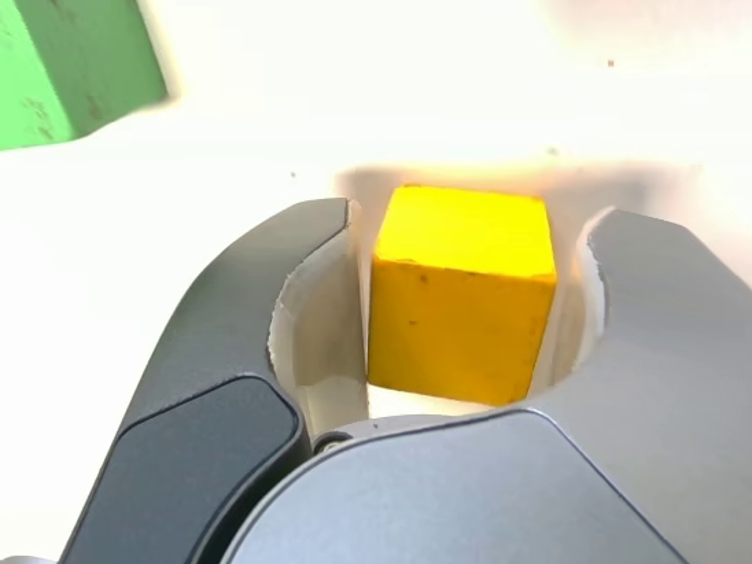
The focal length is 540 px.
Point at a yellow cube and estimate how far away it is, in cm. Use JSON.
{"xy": [461, 292], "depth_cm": 11.1}
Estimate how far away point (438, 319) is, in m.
0.12
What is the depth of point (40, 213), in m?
0.19
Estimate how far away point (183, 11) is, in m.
0.14
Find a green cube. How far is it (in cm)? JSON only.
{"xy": [34, 39], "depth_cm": 10.9}
